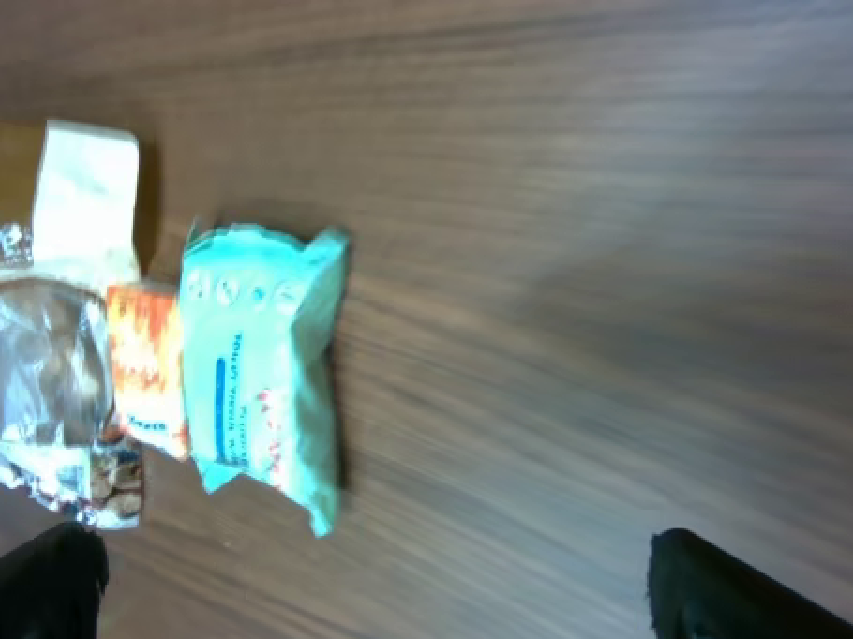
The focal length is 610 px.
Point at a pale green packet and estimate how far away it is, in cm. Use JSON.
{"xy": [263, 280], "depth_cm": 23.1}
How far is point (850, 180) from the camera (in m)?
0.150
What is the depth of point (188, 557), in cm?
33.9
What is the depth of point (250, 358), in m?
0.235
